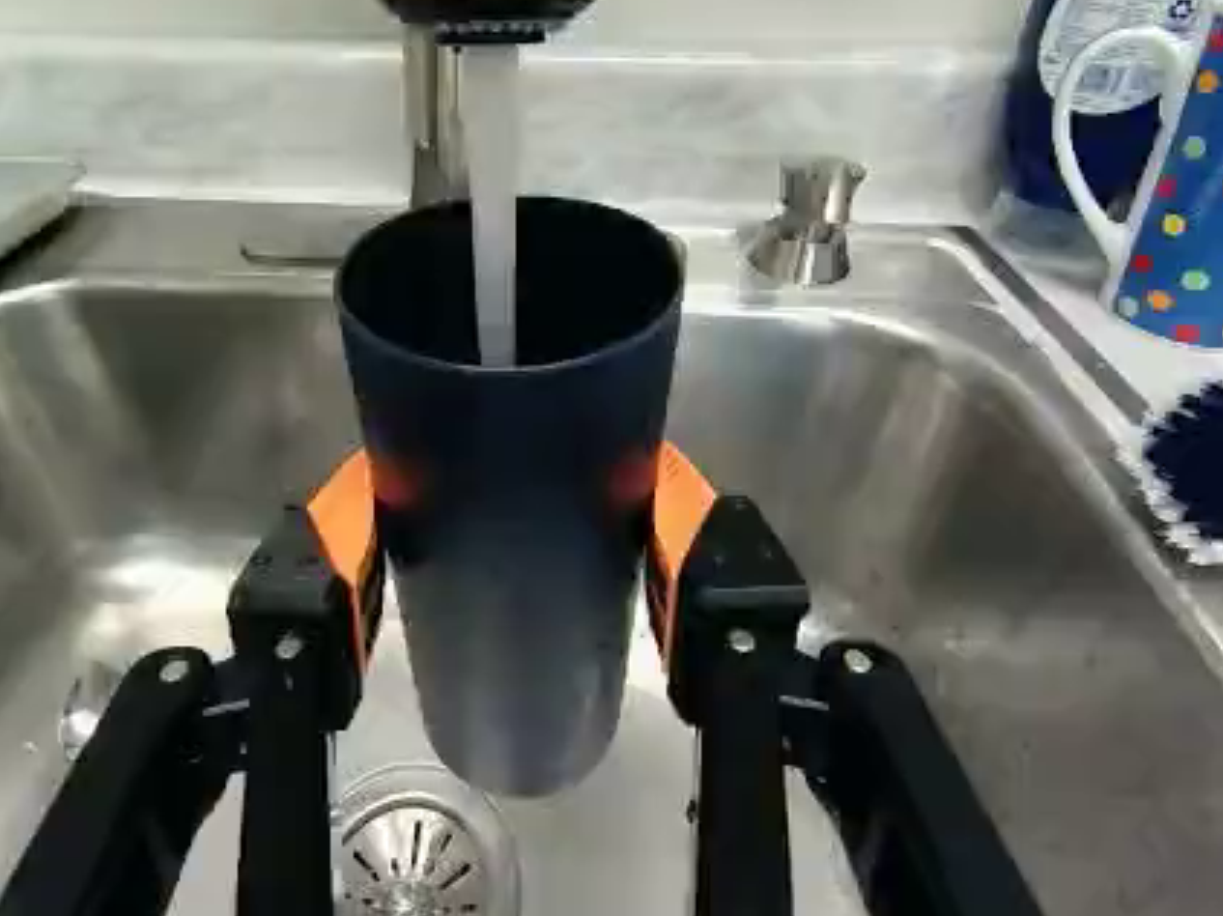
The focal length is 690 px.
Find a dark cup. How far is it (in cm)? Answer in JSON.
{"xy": [511, 471], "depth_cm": 12.9}
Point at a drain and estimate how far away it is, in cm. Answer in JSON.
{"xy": [427, 873], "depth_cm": 35.0}
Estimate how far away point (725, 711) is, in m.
0.113
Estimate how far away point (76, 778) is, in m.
0.102
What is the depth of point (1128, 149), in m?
0.340
